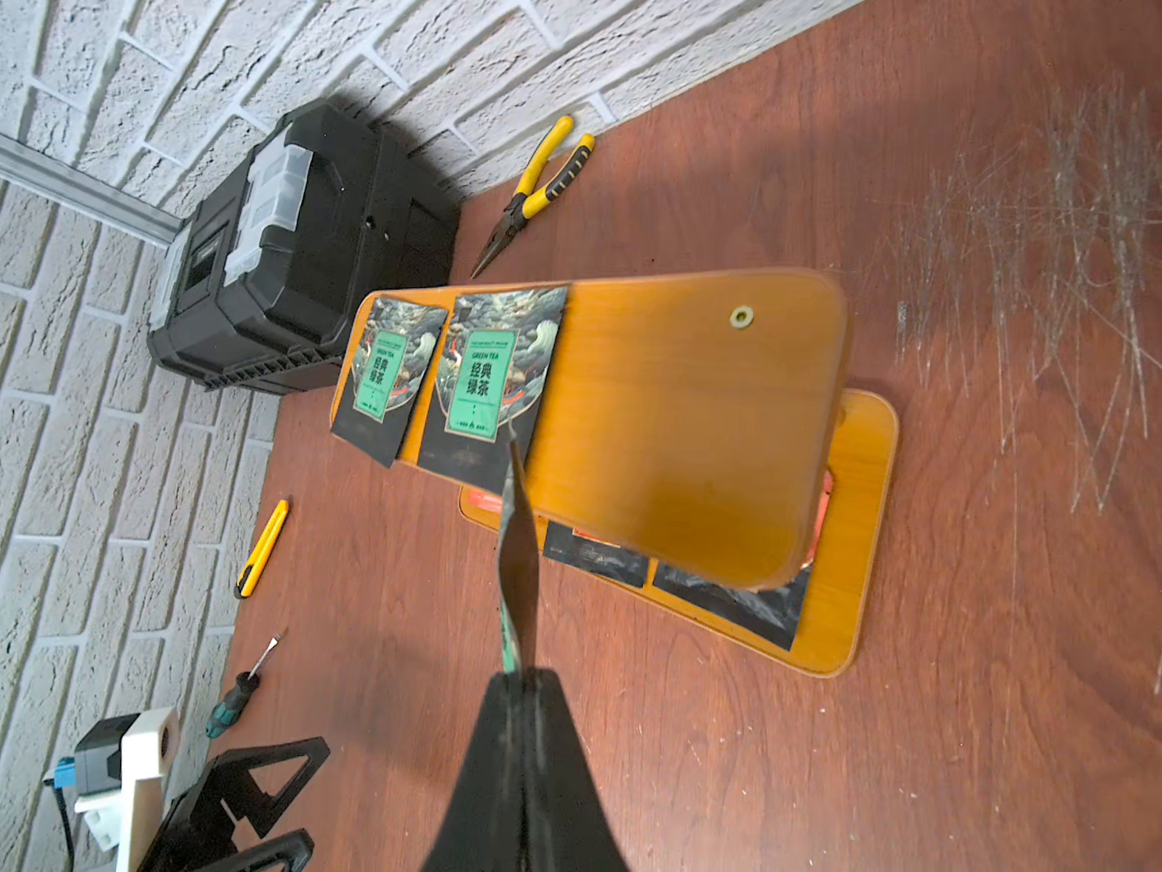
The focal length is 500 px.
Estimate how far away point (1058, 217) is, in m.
0.230
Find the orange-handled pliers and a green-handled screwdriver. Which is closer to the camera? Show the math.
Orange-handled pliers: pixel (527, 203), depth ≈ 46.9 cm
Green-handled screwdriver: pixel (226, 713), depth ≈ 62.7 cm
Compare the depths: 46.9 < 62.7
Closer to the camera: orange-handled pliers
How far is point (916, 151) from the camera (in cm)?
27.4
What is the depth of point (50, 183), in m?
0.631
